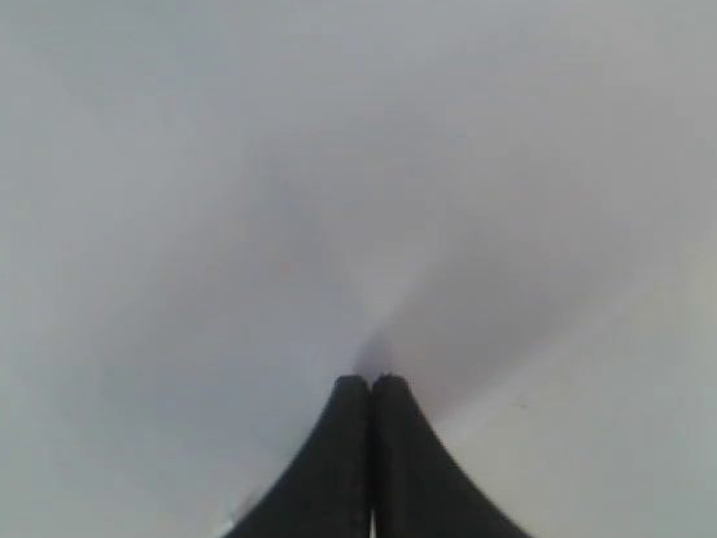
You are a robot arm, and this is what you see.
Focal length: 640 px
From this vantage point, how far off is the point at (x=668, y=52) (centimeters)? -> 14.7 cm
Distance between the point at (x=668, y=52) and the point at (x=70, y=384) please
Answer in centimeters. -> 14.4 cm
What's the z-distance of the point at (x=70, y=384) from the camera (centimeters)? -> 11.0 cm
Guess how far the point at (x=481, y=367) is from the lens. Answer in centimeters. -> 13.8 cm
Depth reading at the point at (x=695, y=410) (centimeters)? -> 16.1 cm
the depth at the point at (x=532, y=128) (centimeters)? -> 13.7 cm
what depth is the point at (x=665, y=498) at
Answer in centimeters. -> 16.0 cm
